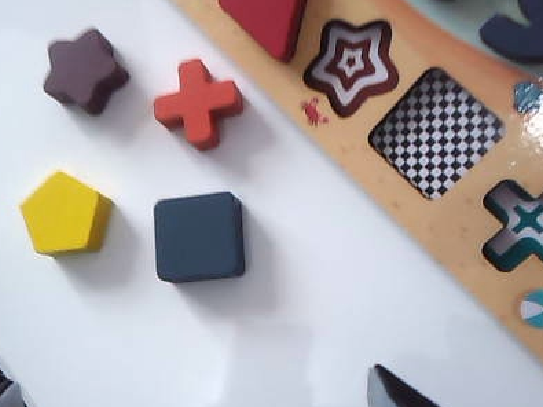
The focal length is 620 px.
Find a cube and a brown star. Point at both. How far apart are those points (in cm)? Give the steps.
Cube: pixel (201, 237), depth ~ 25.0 cm
Brown star: pixel (85, 72), depth ~ 27.3 cm
Difference in the image plane ~ 8.9 cm
Depth difference = 27.3 - 25.0 = 2.3 cm
Distance = sqrt(difference in the image plane**2 + depth difference**2) = sqrt(8.9**2 + 2.3**2) = 9.2 cm
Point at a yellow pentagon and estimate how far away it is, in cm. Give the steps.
Position in the image: (66, 212)
Opposite edges: (25, 198), (102, 240)
Span in the image = sqrt((102 - 25)**2 + (240 - 198)**2) = 88 px
Physical span ~ 3.8 cm
Distance from the camera = focal length * physical span / span in the image = 620 * 3.8 / 88 = 26.8 cm
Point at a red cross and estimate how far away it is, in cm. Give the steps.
Position in the image: (197, 102)
Opposite edges: (181, 129), (216, 80)
Span in the image = sqrt((216 - 181)**2 + (129 - 80)**2) = 60 px
Physical span ~ 2.5 cm
Distance from the camera = focal length * physical span / span in the image = 620 * 2.5 / 60 = 25.8 cm
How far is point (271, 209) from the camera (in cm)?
25.8
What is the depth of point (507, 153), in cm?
21.7
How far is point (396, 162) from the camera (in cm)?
23.9
